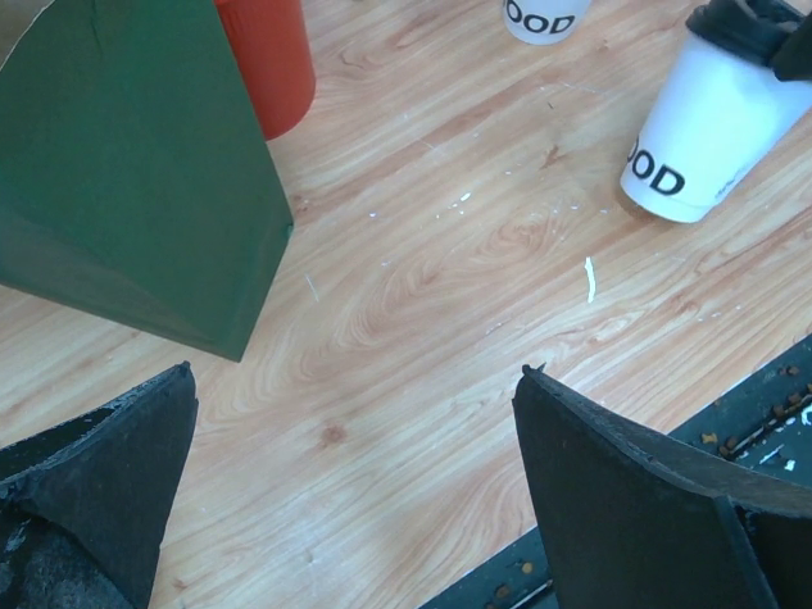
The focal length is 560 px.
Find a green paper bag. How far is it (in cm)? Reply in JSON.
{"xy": [35, 135], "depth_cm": 14.9}
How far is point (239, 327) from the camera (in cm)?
36.0
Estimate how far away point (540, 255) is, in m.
0.395
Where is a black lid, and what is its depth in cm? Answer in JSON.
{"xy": [752, 28], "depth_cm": 26.4}
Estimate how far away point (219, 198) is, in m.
0.273
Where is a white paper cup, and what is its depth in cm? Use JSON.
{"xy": [725, 112], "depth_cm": 29.5}
